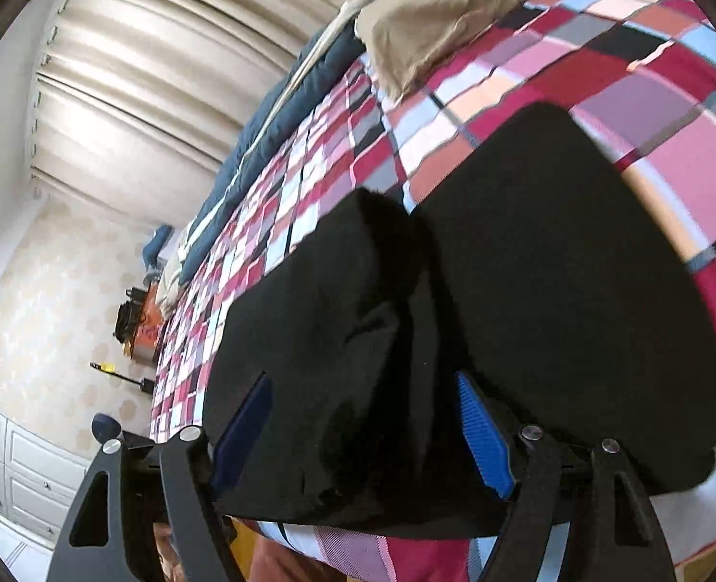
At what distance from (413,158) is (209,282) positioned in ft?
2.442

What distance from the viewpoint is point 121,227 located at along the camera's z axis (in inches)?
78.31

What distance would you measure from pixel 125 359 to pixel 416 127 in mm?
2496

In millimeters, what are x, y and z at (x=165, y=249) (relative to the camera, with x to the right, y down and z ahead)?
(-1533, -333, 1985)

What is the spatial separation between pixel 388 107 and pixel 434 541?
46.4 cm

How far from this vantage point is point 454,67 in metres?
0.266

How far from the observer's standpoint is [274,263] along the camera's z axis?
42.4 cm

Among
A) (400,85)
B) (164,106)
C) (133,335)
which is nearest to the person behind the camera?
(400,85)

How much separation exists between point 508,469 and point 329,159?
1.566 feet

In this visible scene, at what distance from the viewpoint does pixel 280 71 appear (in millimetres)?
1207

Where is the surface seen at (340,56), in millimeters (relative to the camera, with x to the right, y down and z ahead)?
(-54, -674, 652)

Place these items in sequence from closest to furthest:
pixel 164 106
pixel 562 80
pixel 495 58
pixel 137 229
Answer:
pixel 562 80 → pixel 495 58 → pixel 164 106 → pixel 137 229

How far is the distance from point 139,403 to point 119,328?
588 mm

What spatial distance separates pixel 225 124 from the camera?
142.2 cm

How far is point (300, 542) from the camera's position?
18.9 centimetres

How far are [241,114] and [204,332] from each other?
1409mm

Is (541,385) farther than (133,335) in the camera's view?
No

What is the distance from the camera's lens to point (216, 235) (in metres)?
1.024

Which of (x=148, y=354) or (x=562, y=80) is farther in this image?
(x=148, y=354)

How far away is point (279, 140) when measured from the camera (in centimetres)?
81.4

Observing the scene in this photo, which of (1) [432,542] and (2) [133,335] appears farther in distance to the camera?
(2) [133,335]

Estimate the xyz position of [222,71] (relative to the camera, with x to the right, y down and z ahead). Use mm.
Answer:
(-742, -1200, 1155)

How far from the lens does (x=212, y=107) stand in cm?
133.1
